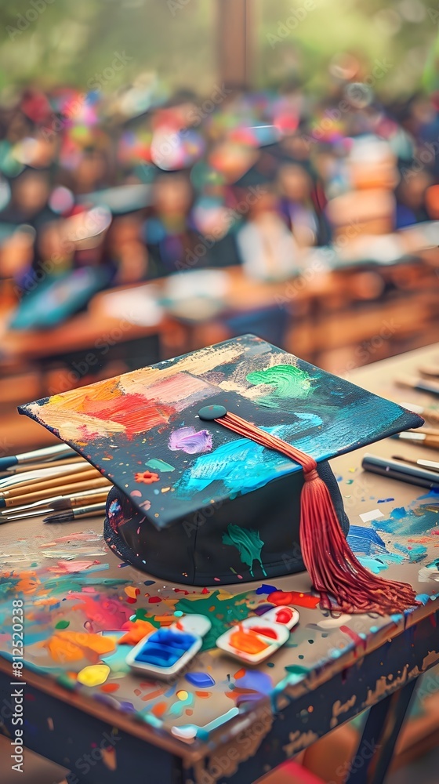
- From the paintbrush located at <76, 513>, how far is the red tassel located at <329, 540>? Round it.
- approx 10 in
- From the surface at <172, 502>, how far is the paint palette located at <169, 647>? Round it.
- approx 4 in
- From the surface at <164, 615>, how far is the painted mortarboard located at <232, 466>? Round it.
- approx 5 in
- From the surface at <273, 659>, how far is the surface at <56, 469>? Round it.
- approx 14 in
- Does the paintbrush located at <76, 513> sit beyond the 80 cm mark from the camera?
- yes
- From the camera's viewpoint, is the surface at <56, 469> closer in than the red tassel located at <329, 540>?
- no
